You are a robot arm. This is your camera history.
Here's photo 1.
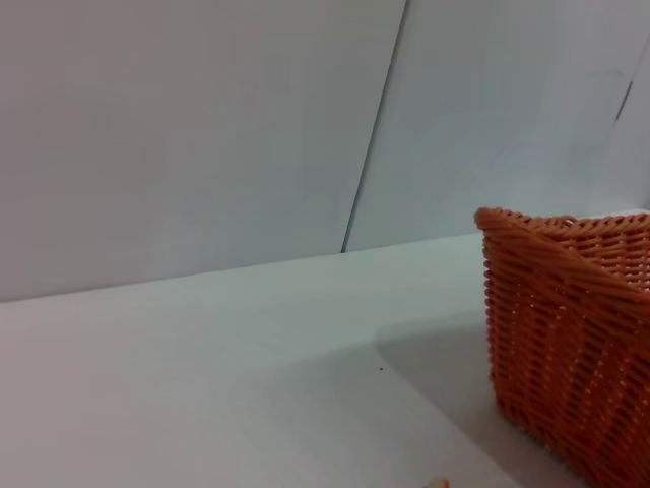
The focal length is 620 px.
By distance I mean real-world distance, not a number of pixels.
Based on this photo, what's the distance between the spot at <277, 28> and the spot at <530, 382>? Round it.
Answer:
9 inches.
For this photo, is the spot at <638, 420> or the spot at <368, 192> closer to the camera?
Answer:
The spot at <638, 420>.
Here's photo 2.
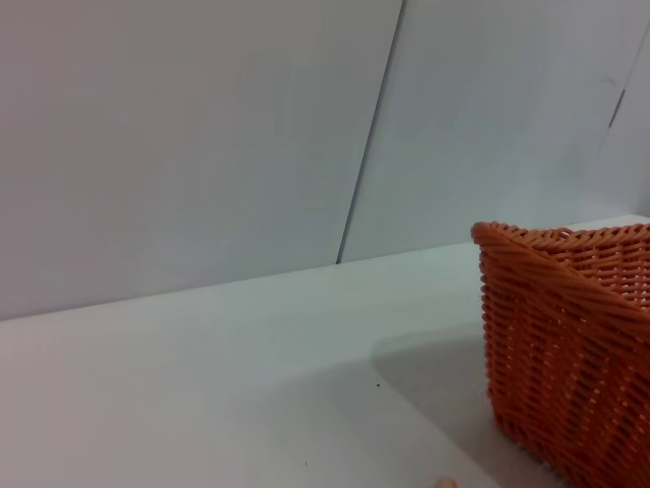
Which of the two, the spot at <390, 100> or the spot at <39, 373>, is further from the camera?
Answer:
The spot at <390, 100>.
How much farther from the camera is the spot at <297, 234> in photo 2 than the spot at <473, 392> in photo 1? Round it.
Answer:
3 inches.
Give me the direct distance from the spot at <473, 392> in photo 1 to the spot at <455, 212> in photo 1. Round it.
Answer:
9 inches.
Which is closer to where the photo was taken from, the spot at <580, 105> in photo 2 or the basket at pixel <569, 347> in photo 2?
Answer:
The basket at pixel <569, 347> in photo 2.
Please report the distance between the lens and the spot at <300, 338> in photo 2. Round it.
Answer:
14 inches.
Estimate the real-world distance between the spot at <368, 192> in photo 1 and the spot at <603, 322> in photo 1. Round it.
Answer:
9 inches.
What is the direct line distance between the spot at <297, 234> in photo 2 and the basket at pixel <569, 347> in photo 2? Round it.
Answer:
8 inches.
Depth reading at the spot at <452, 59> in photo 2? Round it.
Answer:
17 inches.
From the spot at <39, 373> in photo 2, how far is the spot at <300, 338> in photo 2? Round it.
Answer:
5 inches.
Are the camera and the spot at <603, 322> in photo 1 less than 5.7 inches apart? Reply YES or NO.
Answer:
NO.
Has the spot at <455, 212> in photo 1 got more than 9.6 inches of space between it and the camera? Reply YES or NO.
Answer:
YES.
